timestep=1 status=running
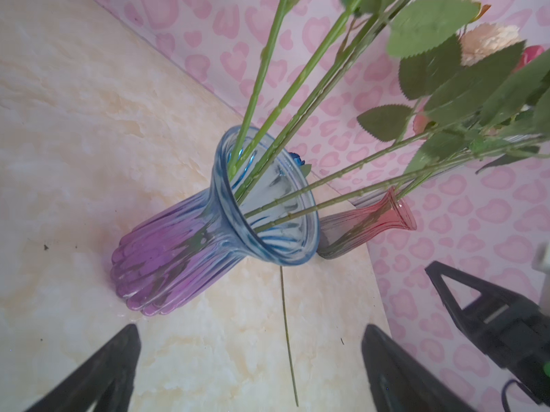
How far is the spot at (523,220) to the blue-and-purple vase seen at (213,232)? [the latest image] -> About 0.910 m
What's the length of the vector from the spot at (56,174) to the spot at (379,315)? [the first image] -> About 0.842 m
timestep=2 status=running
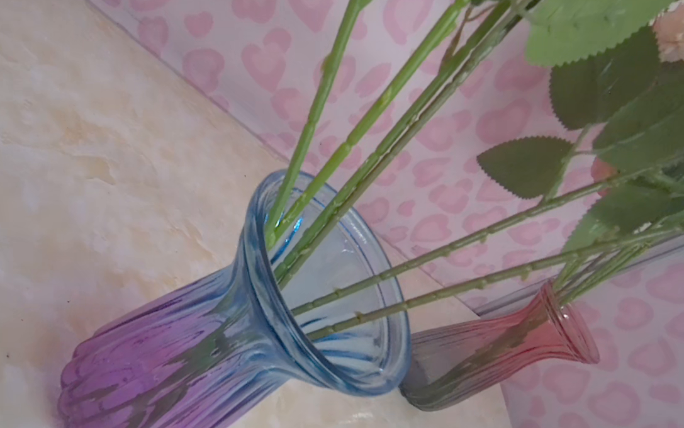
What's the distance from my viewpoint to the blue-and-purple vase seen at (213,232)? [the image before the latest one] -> About 0.159 m
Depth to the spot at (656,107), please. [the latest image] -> About 0.228 m
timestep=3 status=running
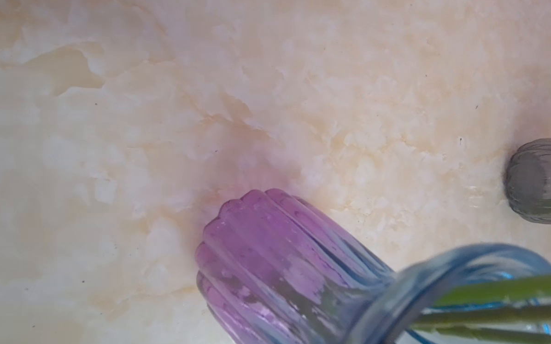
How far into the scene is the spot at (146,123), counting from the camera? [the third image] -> About 0.256 m
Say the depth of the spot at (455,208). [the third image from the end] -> About 0.824 m
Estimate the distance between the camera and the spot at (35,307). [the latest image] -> About 0.235 m
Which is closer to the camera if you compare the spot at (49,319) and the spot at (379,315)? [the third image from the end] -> The spot at (49,319)
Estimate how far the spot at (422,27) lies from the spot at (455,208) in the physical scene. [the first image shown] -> About 0.834 m
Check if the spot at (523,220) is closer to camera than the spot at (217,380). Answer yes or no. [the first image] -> No
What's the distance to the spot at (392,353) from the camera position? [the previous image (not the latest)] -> About 0.194 m
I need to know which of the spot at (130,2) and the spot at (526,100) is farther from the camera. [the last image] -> The spot at (526,100)
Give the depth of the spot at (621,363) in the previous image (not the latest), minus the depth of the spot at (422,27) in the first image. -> 0.712 m
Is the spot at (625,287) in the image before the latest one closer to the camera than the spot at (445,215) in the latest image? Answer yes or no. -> No
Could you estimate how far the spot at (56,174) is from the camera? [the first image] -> About 0.241 m
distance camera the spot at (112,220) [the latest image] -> About 0.249 m
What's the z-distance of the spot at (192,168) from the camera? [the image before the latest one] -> About 0.489 m
